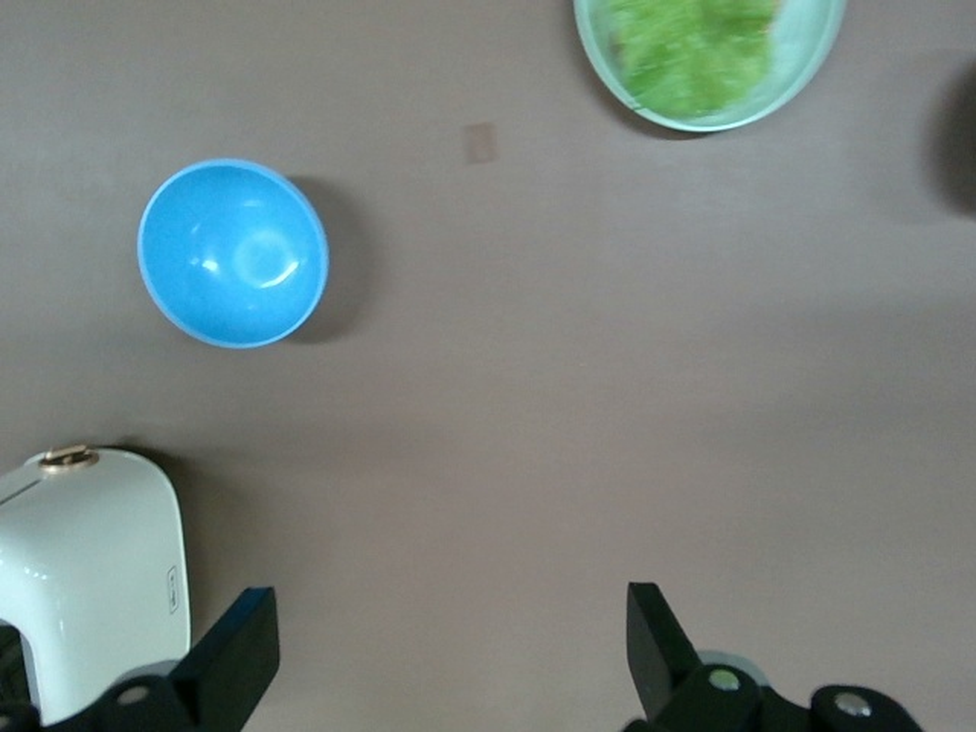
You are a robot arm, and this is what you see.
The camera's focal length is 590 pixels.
After going 100 millimetres forward, am I still short of the white appliance?
Yep

Which way must you shift to be aligned with the white appliance: left or right? Tell me briefly.
Measured against the claw, the white appliance lies left.

Work out how far left or right the blue bowl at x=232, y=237 is from the claw. (Unit: mm) Answer in a sentence.
Measured sideways from the fingers, the position of the blue bowl is 200 millimetres left.

